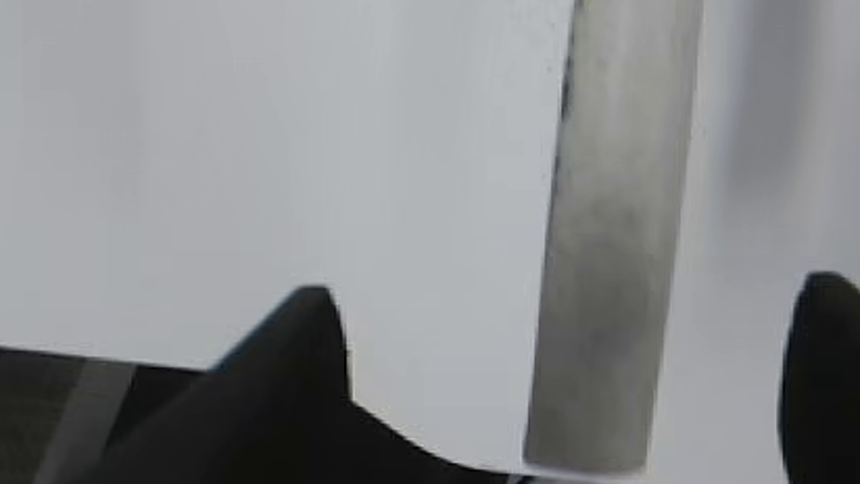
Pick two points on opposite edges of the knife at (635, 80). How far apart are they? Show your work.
Actual size ≈ 1.8 cm
Edge pixels: (567, 72), (693, 87)
Size in the image = sqrt((693 - 567)^2 + (87 - 72)^2) = 127 px
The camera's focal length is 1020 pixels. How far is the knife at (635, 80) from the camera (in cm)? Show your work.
Distance from the camera = focal length * actual size / size in the image = 1020 * 1.8 / 127 = 14.5 cm
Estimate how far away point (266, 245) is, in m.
0.31
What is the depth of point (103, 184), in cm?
30.7
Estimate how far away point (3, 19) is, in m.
0.29
